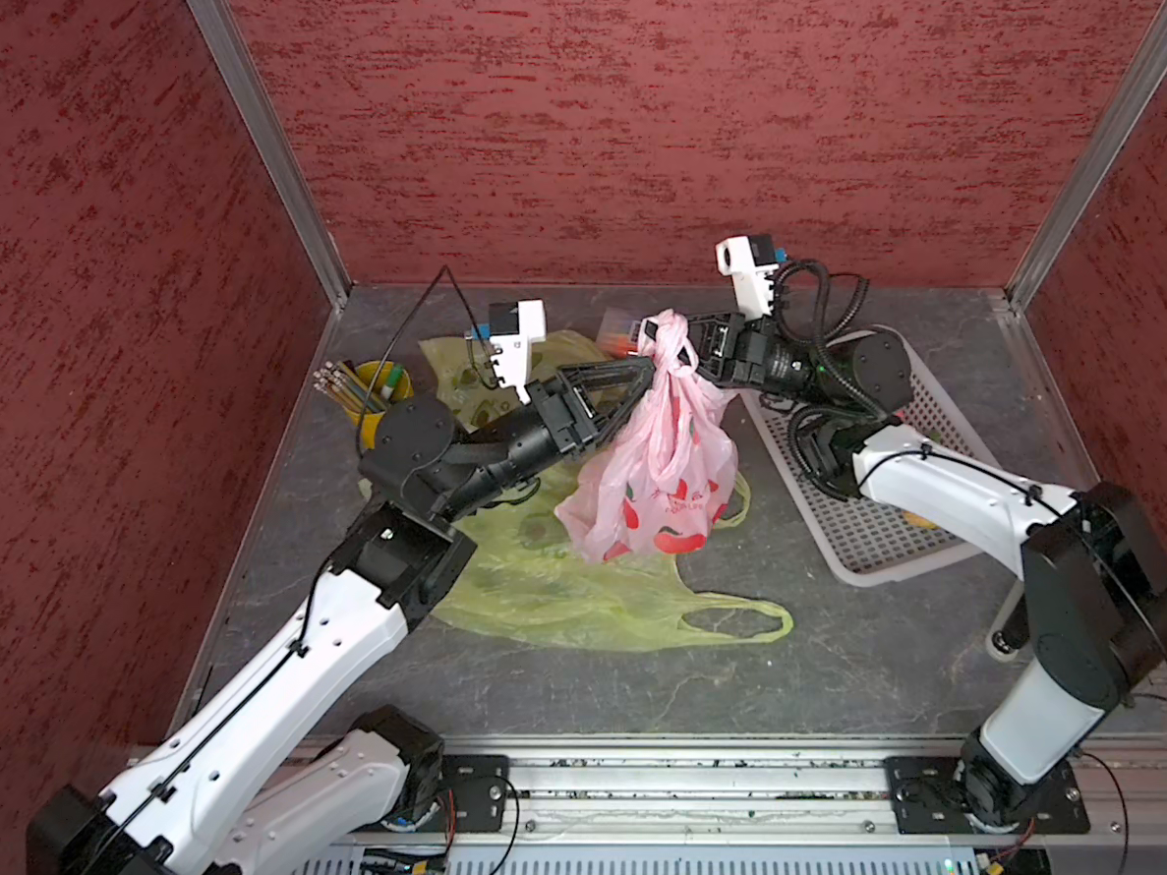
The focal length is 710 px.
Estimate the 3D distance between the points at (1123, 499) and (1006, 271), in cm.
84.1
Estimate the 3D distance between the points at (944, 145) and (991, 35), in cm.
16.3
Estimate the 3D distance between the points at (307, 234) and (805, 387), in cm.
87.6
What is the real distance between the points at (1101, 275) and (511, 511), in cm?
92.6
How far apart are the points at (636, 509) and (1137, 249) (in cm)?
80.7
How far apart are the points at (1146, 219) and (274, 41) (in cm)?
119.0
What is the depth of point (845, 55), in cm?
93.4
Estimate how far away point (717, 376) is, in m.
0.63
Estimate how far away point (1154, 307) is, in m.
0.95
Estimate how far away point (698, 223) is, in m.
1.15
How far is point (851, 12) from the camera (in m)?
0.89
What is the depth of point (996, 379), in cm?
113.2
